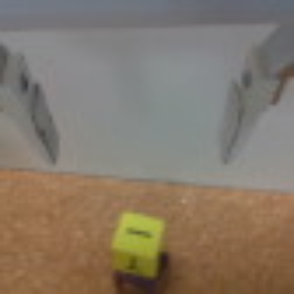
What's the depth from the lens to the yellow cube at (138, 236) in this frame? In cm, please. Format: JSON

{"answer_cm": 27.9}

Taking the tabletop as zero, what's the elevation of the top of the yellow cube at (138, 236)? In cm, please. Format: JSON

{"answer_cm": 7.0}

